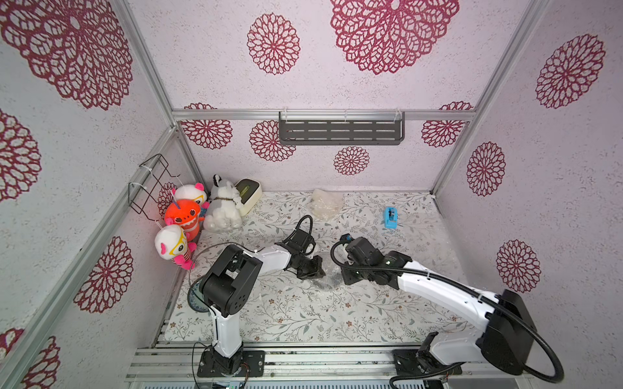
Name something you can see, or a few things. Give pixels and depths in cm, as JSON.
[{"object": "blue patterned green plate", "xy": [197, 299], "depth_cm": 50.8}, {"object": "grey white husky plush", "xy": [225, 201], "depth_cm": 102.5}, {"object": "blue tape dispenser", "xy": [391, 214], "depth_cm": 109.8}]
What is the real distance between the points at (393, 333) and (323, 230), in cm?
48.8
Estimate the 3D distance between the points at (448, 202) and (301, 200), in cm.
73.8
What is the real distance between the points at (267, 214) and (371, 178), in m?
0.555
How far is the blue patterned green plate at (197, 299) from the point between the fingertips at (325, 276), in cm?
51.7
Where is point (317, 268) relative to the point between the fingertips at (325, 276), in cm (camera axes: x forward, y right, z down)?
-9.2, -3.4, -5.0
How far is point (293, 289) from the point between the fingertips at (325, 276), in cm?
13.1
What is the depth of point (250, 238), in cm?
106.5
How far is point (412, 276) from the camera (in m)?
0.530
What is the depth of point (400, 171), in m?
1.203
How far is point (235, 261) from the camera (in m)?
0.566
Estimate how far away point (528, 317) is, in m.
0.446
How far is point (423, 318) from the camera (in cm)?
85.0
